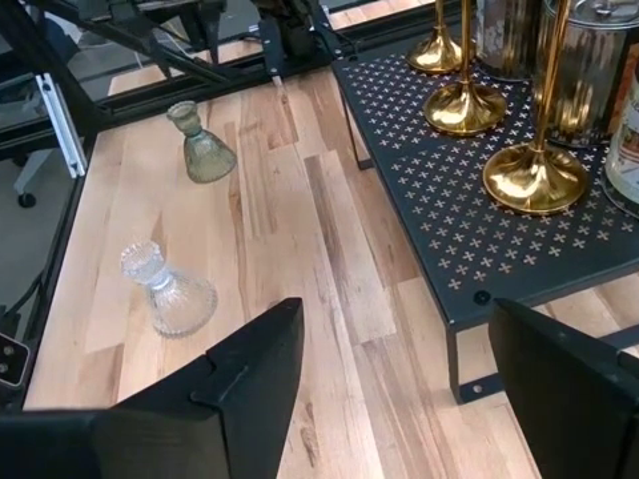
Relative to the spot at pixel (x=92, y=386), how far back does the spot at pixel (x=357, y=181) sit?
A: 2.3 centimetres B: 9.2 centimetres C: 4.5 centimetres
B: 9.2 centimetres

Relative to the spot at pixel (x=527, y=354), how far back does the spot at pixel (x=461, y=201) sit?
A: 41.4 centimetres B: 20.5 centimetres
B: 20.5 centimetres

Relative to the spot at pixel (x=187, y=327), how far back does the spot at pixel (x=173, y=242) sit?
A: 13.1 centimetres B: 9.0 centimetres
B: 9.0 centimetres

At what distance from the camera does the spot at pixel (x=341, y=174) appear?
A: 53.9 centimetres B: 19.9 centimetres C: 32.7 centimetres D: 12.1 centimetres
A: 53.9 centimetres

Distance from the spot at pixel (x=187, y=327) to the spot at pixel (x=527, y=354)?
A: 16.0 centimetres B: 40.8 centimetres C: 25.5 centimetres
B: 40.8 centimetres

